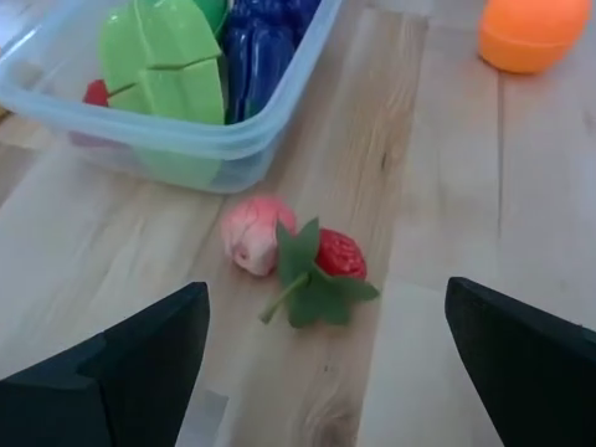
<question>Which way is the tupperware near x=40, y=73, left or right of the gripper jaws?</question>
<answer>Left</answer>
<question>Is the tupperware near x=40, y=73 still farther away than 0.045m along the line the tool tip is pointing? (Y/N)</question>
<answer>Y</answer>
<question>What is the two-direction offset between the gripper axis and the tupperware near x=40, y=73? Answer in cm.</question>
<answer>Left: 11.4cm, up: 5.9cm</answer>
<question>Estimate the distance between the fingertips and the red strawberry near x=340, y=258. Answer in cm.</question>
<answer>Approximately 2.7cm</answer>
